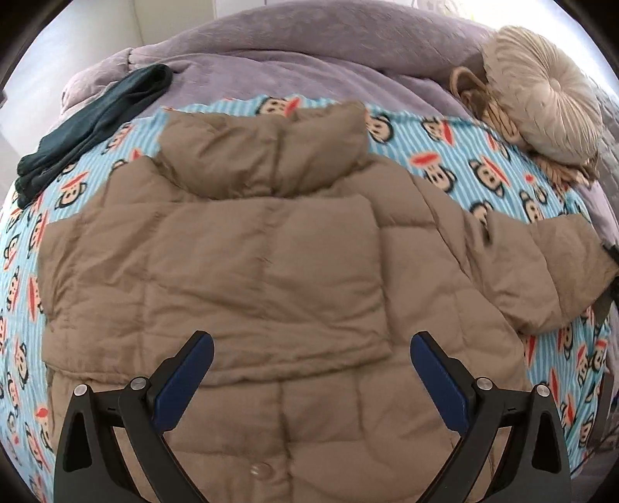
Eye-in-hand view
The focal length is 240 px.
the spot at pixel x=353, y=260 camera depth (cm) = 17.7
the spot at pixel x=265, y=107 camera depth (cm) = 29.7
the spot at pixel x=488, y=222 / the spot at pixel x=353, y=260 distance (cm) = 18.6
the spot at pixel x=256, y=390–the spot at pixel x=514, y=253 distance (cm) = 29.5
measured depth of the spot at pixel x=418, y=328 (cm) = 17.0
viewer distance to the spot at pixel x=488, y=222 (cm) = 22.0
